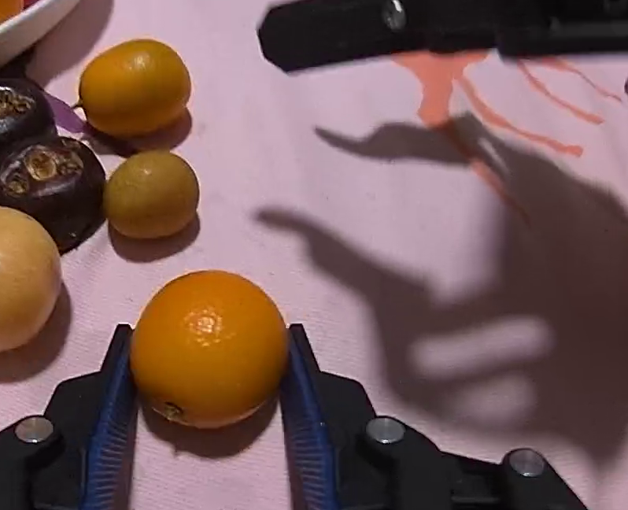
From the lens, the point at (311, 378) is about 0.101 m away.
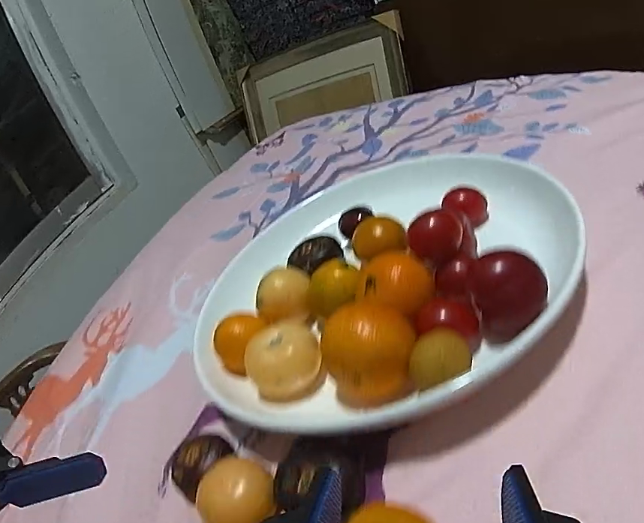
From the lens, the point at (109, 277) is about 1.386 m away.
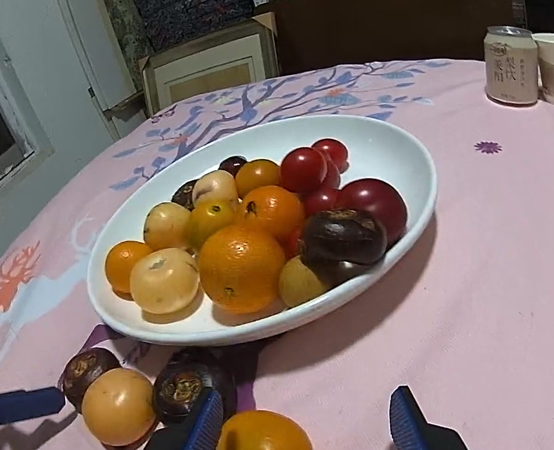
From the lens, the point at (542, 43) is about 0.319 m away.
